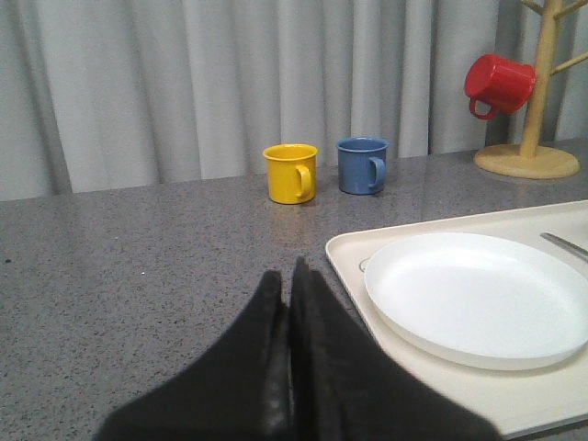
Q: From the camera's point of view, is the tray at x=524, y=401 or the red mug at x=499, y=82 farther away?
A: The red mug
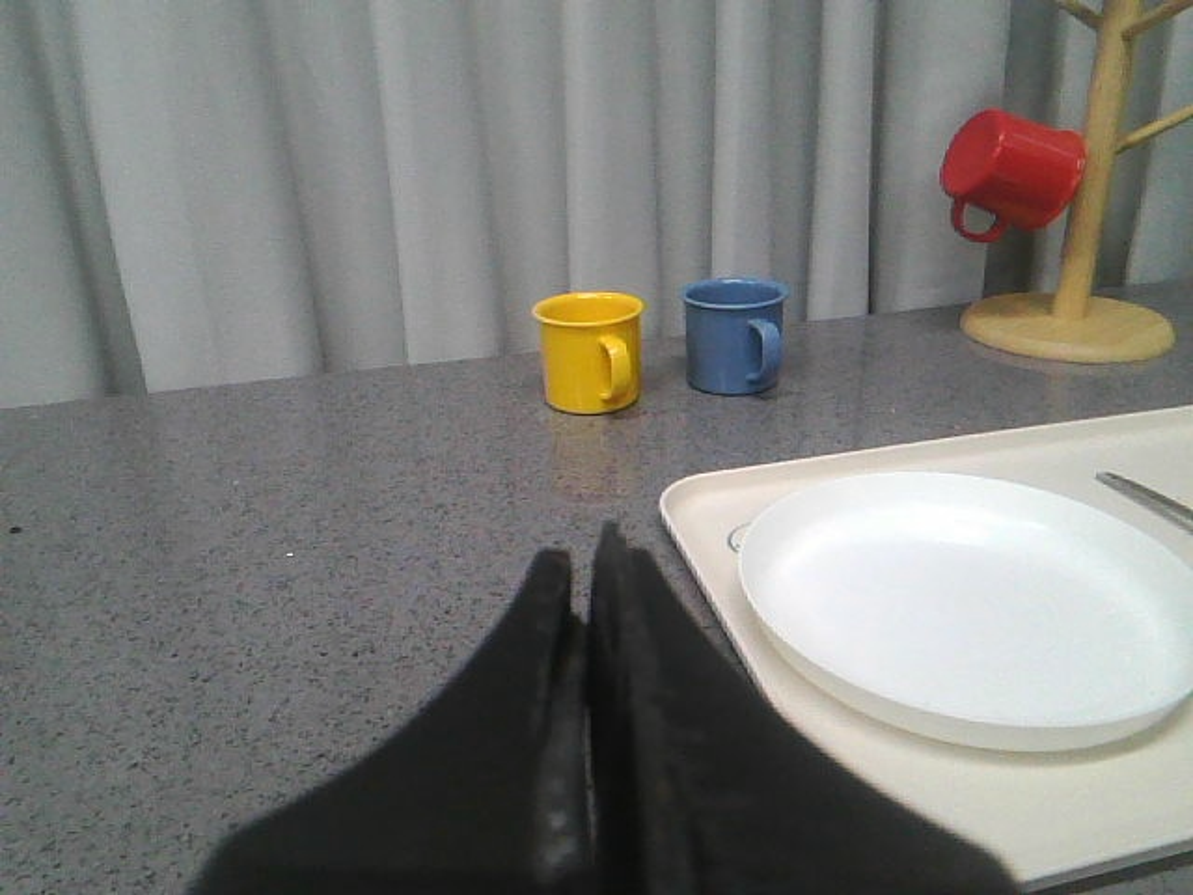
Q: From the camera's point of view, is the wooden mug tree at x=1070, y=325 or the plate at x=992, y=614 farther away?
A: The wooden mug tree
